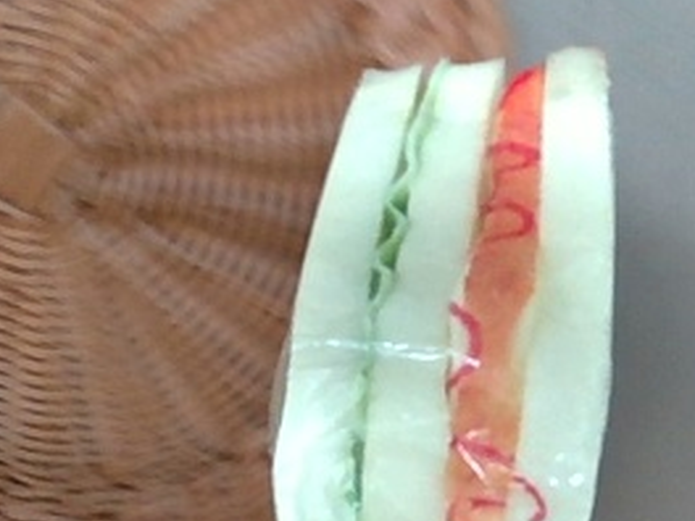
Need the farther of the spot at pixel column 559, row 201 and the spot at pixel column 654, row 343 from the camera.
spot at pixel column 654, row 343
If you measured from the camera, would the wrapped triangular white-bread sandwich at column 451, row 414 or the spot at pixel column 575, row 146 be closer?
wrapped triangular white-bread sandwich at column 451, row 414
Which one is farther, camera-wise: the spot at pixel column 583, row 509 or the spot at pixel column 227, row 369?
spot at pixel column 227, row 369
